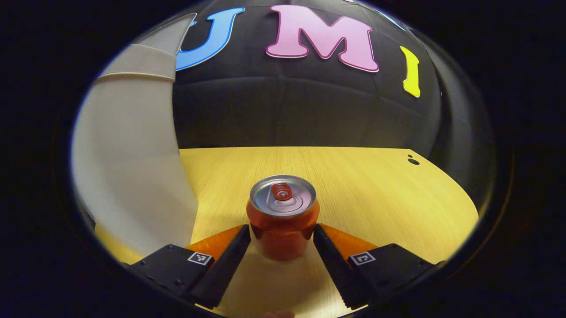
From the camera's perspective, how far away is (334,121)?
430 mm

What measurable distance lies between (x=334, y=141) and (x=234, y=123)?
358mm

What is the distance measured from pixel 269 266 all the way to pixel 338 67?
0.537 metres

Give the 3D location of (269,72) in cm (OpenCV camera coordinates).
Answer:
(-3.7, -28.6, 31.8)

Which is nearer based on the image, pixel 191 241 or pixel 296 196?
pixel 296 196

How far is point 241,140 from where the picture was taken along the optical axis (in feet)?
1.554

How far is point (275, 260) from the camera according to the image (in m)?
0.132

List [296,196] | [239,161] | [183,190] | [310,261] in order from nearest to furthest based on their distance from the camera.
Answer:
[296,196]
[310,261]
[183,190]
[239,161]

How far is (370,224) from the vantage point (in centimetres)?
19.9

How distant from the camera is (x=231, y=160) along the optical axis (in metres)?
0.416

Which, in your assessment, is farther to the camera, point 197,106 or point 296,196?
point 197,106

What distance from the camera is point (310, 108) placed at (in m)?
0.402

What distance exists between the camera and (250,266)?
139 millimetres

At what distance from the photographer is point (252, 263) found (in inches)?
5.70

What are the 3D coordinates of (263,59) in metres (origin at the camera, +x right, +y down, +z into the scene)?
(-0.053, -0.322, 0.288)

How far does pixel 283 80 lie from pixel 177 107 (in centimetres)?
36.3

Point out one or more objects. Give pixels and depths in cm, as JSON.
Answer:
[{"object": "black cloth wall", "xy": [300, 115], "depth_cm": 41.7}, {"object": "light wooden tabletop", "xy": [376, 185], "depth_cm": 29.9}]

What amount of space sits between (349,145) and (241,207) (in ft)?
1.474
